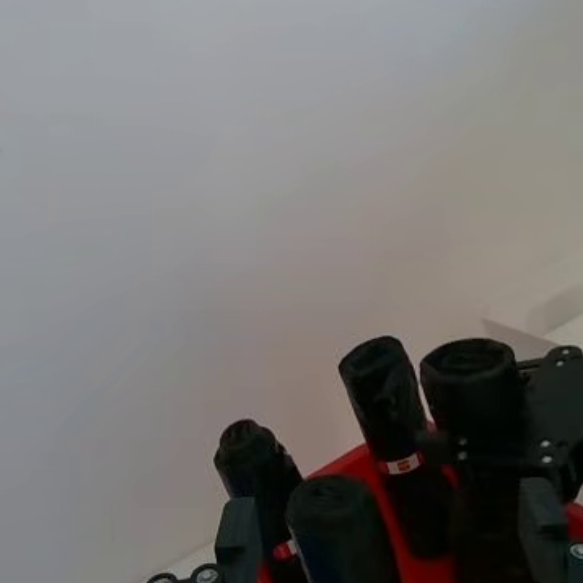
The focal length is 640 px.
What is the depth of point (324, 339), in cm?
56.1
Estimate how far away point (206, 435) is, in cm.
52.2
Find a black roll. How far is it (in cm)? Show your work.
Position in the image: (336, 523)
Opposite edges: (309, 578), (390, 549)
Span in pixels = √((390 − 309)² + (578 − 549)²) = 86 px
Real span ≈ 3.8 cm
Distance from the camera = focal length × real span ÷ span in pixels = 640 × 3.8 ÷ 86 = 28.3 cm
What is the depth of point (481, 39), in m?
0.588
